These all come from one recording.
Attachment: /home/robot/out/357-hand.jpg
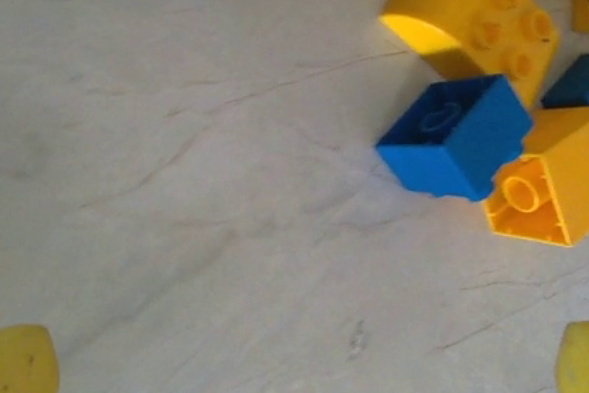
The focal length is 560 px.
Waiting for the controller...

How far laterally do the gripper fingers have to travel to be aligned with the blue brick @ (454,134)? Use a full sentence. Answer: Measured sideways from the fingers, the position of the blue brick @ (454,134) is 40 millimeters right.
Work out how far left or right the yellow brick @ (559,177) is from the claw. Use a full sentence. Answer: The TCP must translate sideways to align with the yellow brick @ (559,177), by 77 millimeters right.
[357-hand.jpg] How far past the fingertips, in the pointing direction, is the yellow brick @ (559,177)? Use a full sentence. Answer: In the gripper's forward direction, the gap from the tips to the yellow brick @ (559,177) measures 76 millimeters.
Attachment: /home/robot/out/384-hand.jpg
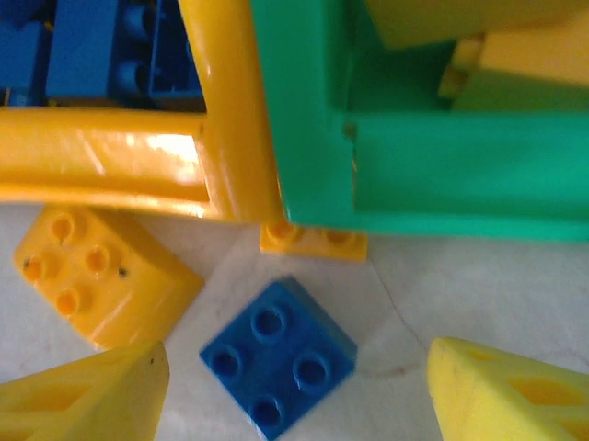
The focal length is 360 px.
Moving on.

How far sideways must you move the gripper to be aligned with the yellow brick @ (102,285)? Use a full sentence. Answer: In the left-right direction, the yellow brick @ (102,285) is displaced from the claw by 59 millimeters left.
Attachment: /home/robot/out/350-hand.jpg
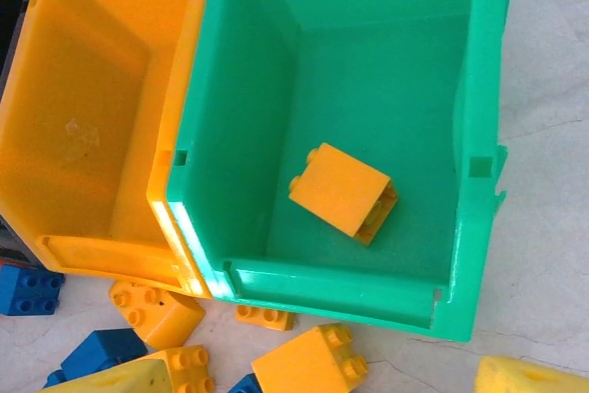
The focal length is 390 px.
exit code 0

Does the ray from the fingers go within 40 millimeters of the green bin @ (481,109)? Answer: No
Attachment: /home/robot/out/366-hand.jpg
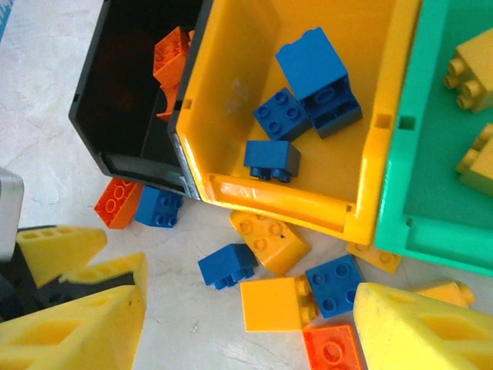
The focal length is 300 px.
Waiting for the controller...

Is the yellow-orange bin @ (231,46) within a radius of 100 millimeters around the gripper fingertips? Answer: No
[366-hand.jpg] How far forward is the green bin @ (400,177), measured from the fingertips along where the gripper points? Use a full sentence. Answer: Ignoring sideways offset, the green bin @ (400,177) is ahead of the fingertips along the tool axis by 55 millimeters.
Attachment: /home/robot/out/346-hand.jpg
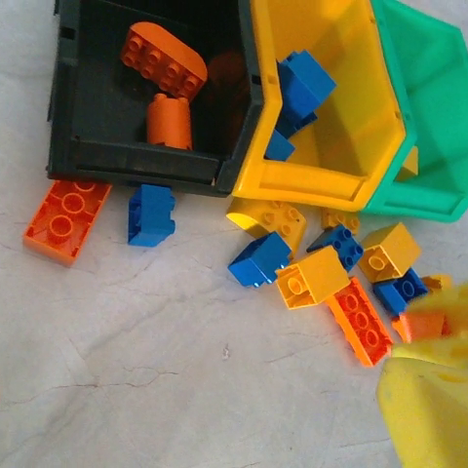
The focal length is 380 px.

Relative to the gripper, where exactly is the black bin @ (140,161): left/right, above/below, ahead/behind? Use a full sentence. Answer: From the current fingertip position, the black bin @ (140,161) is reached by moving 26 millimeters left, 10 millimeters up and 162 millimeters forward.
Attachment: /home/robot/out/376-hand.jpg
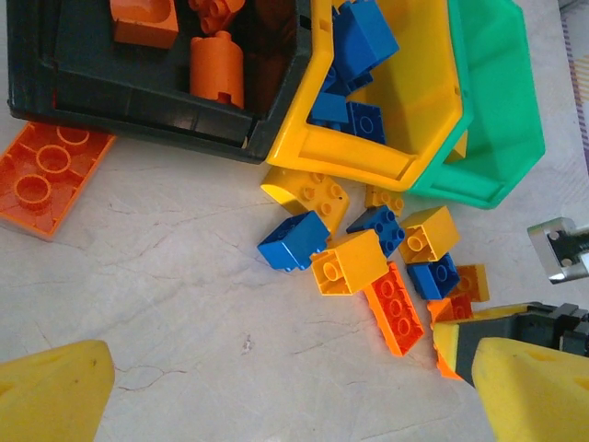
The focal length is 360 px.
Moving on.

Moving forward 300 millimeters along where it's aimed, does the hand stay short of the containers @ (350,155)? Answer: No
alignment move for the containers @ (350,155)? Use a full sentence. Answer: Aiming the tool tip at the containers @ (350,155) without moving forward requires 38 millimeters right and 10 millimeters up.
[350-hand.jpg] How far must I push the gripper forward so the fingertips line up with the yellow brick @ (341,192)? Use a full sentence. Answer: Along the tool axis, the yellow brick @ (341,192) sits beyond the tool tip by 101 millimeters.
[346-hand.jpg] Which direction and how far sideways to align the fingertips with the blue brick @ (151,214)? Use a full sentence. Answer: The sideways correction needed to align the end effector with the blue brick @ (151,214) is 19 millimeters left.
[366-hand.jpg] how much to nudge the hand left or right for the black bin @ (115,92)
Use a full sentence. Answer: Measured sideways from the fingers, the position of the black bin @ (115,92) is 118 millimeters left.
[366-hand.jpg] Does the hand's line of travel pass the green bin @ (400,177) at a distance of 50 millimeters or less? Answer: No
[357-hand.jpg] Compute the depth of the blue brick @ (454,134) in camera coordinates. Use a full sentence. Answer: From where the picture was taken, the blue brick @ (454,134) is about 147 millimeters away.
